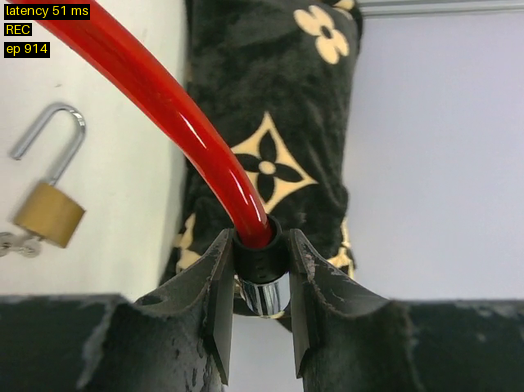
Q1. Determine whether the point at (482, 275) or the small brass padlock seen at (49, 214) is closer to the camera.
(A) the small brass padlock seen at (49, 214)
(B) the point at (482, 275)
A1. (A)

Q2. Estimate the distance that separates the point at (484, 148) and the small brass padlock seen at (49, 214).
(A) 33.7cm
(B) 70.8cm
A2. (B)

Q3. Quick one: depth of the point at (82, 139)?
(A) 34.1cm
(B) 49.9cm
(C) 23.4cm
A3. (A)

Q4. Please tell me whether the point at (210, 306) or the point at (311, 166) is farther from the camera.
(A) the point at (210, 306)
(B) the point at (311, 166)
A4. (B)

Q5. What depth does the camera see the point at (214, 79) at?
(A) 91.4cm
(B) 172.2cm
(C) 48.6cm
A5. (C)

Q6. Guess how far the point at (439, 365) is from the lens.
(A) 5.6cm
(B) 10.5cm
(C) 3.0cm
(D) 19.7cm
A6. (C)

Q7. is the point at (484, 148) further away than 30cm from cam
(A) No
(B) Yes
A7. (B)

